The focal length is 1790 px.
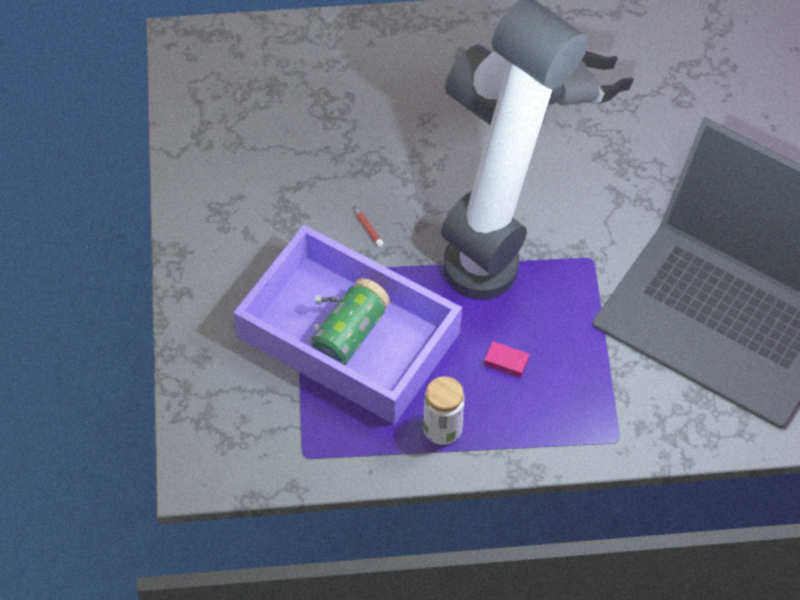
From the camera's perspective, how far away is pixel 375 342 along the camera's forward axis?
2.878 m

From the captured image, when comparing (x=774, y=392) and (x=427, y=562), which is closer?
(x=427, y=562)

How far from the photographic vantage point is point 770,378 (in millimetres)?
2838

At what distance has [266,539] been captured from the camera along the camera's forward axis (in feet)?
11.552

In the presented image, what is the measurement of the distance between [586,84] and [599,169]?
27.6 centimetres

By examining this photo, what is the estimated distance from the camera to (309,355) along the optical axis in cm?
278.5

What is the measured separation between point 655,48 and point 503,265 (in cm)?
60.3

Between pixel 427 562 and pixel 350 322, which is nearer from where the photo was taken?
pixel 427 562

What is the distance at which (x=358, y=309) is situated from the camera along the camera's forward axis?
2827 mm

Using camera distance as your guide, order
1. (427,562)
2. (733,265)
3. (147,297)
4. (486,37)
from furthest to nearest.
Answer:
1. (147,297)
2. (486,37)
3. (733,265)
4. (427,562)

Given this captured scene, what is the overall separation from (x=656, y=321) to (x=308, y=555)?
97.1cm

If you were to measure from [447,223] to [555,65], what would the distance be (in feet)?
1.312

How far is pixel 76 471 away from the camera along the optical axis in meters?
3.598

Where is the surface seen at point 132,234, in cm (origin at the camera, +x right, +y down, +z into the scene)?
(-58.5, -14.3, 391.2)

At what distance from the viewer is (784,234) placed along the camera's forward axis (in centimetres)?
288.6

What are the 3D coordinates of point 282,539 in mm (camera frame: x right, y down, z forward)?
(-231, 472, 3521)

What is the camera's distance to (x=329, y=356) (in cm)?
282.2
